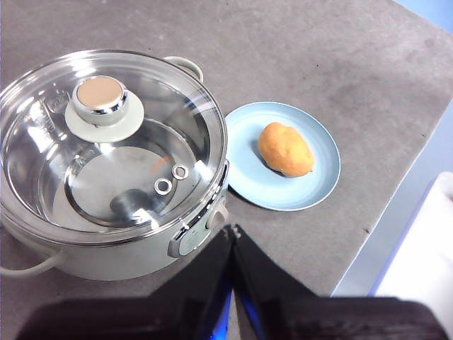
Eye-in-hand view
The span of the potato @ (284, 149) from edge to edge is 66 mm.
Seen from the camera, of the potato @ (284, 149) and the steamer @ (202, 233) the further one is the potato.
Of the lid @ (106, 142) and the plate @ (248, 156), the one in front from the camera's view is the lid.
